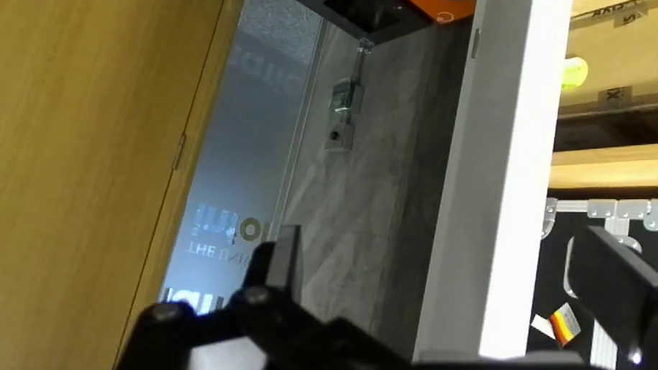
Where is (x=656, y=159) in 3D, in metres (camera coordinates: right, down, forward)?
(0.429, -0.033, 0.636)

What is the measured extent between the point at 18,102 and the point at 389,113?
0.961 metres

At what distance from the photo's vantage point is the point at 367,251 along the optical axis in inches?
53.37

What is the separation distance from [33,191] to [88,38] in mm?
416

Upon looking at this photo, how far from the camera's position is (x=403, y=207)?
4.279ft

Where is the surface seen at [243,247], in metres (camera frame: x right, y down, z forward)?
(-0.286, 0.210, 1.659)

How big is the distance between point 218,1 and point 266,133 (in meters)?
0.454

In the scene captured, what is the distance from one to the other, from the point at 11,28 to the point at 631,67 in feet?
4.320

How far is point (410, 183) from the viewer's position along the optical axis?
131.2 centimetres

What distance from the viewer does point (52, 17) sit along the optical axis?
4.071 feet

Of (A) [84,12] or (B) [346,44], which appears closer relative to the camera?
(A) [84,12]

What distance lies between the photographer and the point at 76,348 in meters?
1.256

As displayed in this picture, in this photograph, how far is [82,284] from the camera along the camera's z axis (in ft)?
4.154

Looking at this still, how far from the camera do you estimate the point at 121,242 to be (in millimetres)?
1326

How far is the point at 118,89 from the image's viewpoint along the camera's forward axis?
52.44 inches

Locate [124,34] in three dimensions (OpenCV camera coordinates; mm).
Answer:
(-554, -409, 1346)

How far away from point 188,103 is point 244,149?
271 mm

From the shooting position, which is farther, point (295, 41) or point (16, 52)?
point (295, 41)

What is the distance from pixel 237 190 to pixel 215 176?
9.4cm

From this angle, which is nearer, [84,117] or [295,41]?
[84,117]

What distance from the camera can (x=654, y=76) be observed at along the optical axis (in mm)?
723
